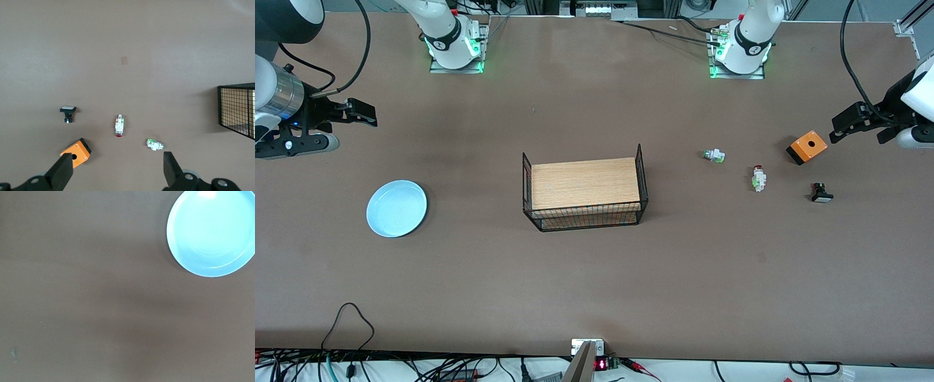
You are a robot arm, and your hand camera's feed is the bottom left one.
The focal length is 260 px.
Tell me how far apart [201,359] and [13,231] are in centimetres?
49.7

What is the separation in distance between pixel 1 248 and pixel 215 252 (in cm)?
43.6

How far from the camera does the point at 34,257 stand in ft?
1.814

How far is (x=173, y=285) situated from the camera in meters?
0.541

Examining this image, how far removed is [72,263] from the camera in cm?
54.8

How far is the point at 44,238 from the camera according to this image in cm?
53.7

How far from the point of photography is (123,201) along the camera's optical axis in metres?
0.498

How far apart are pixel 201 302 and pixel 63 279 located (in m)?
0.300

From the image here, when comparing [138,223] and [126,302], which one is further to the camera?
[126,302]

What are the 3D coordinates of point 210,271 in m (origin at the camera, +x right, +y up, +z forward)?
(0.169, 0.031, 0.511)

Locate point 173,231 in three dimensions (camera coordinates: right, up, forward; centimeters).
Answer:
(9.0, 10.8, 49.9)

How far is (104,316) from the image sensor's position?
1.904 feet

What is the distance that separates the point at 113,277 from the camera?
54.9cm

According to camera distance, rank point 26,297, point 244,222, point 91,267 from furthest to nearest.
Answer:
1. point 26,297
2. point 91,267
3. point 244,222

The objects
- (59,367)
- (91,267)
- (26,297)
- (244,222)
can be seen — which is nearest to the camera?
(244,222)

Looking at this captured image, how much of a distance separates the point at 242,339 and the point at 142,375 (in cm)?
25.4

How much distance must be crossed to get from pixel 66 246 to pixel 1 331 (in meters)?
0.263

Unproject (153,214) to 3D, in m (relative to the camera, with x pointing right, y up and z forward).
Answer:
(0.052, 0.139, 0.500)

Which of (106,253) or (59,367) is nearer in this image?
(106,253)

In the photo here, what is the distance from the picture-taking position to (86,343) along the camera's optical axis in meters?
0.608

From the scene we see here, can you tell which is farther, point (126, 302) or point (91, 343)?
point (91, 343)

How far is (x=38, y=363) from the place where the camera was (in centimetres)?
64.0

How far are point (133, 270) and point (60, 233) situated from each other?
0.161 m
